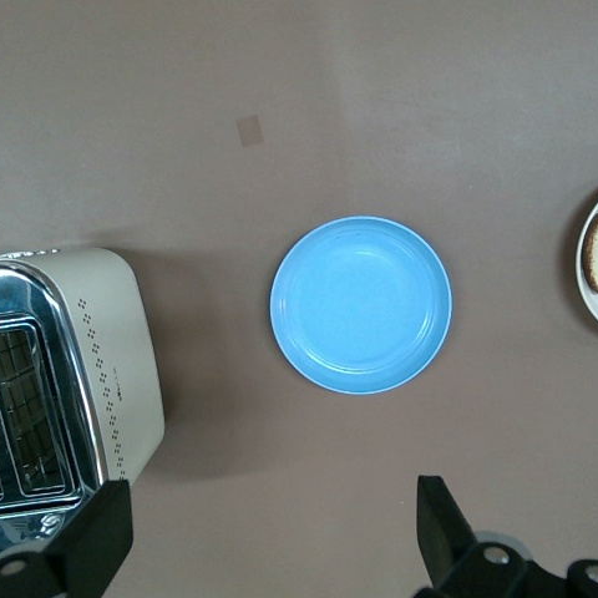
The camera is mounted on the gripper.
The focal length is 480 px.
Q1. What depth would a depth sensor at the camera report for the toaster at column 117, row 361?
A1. about 44.5 cm

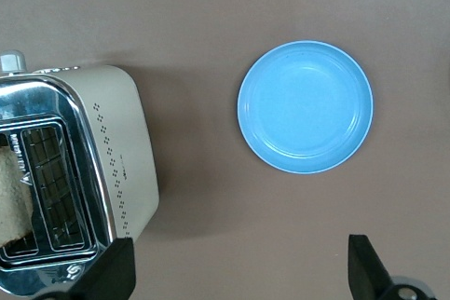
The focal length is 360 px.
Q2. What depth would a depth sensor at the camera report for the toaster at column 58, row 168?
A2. about 40.5 cm

